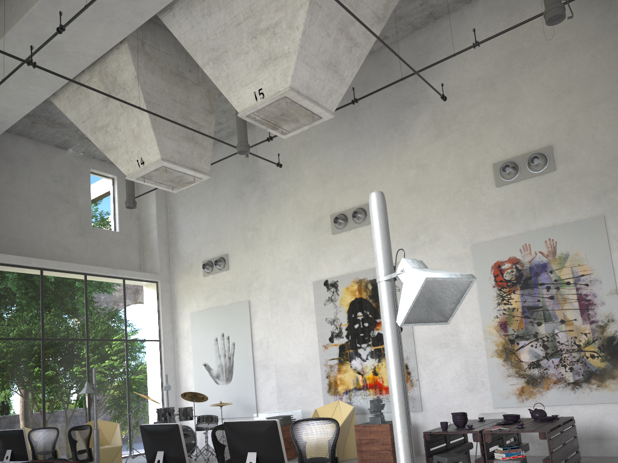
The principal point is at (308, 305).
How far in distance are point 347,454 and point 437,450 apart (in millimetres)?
3395

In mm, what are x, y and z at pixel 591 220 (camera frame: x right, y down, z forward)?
(4668, -1392, 8752)

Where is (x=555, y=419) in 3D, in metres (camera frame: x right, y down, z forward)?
(3.37, 1.56, 7.24)

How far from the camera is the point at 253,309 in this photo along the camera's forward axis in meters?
13.9

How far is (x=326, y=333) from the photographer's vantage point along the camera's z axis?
11844 mm

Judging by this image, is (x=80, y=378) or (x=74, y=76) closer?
(x=74, y=76)

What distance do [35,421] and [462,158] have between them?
25.1m

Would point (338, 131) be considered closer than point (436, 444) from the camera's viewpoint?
No

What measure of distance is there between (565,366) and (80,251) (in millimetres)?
12316

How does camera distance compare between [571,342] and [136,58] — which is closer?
[571,342]

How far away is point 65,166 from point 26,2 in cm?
661

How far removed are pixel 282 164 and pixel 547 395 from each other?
793 cm

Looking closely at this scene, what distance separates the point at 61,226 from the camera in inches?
563

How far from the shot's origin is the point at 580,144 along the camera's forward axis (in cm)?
894

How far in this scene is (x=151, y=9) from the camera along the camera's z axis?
8.65 m

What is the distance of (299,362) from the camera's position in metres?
12.3

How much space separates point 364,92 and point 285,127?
11.4ft

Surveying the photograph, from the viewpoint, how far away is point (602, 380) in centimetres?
852

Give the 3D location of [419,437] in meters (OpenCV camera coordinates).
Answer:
(2.17, 2.59, 10.37)

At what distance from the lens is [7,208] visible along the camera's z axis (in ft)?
43.4

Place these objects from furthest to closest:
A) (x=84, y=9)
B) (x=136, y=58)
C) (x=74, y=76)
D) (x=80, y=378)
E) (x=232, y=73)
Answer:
(x=80, y=378) > (x=74, y=76) > (x=136, y=58) > (x=232, y=73) > (x=84, y=9)

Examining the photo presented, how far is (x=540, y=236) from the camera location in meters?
9.22

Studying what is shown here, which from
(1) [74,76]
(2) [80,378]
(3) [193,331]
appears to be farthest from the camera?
(2) [80,378]
